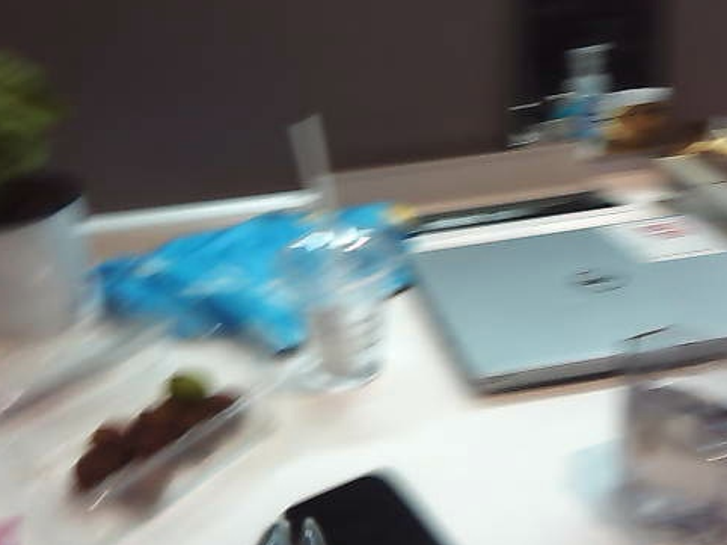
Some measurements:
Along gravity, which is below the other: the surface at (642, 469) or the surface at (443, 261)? surface at (443, 261)
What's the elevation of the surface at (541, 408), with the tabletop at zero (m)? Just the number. 0.000
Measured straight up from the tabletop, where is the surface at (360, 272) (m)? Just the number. 0.101
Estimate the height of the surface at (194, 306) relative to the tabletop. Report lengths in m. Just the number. 0.023
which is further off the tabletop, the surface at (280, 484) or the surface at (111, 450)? surface at (111, 450)
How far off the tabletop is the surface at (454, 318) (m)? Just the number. 0.019
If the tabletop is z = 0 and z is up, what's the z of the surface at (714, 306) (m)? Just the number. 0.021
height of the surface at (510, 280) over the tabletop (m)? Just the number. 0.020
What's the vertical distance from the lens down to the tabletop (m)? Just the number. 0.335
